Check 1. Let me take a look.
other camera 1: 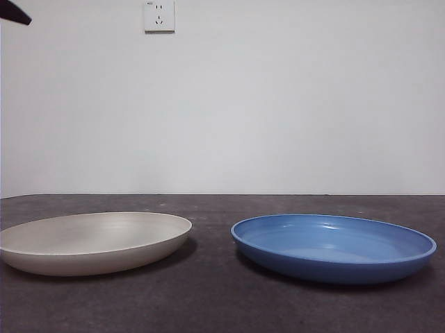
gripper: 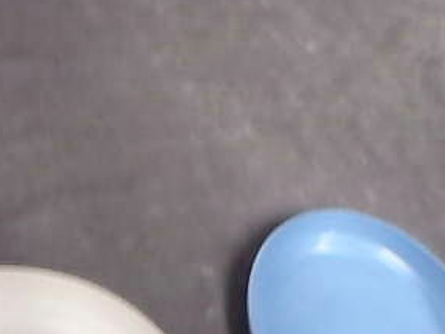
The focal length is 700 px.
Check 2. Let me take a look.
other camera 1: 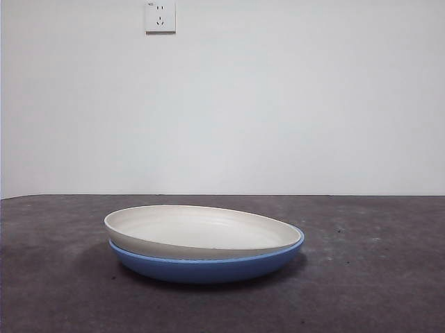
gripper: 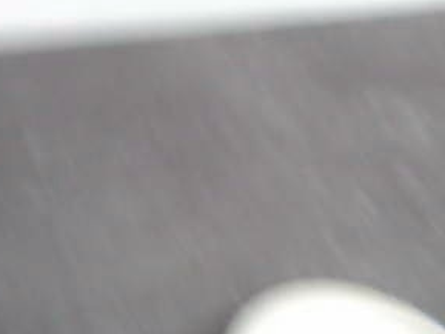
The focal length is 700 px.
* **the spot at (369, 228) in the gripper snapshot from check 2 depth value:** 650 millimeters
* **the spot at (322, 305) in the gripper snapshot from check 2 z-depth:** 556 millimeters
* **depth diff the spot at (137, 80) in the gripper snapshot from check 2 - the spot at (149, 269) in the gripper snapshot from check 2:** 230 millimeters
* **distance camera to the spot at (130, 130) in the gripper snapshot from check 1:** 525 millimeters
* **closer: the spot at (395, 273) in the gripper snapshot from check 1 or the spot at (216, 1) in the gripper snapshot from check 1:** The spot at (395, 273) in the gripper snapshot from check 1
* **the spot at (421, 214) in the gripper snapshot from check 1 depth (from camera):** 610 millimeters
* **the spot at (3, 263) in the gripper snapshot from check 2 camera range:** 565 millimeters
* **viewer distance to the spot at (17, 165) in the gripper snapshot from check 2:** 667 millimeters
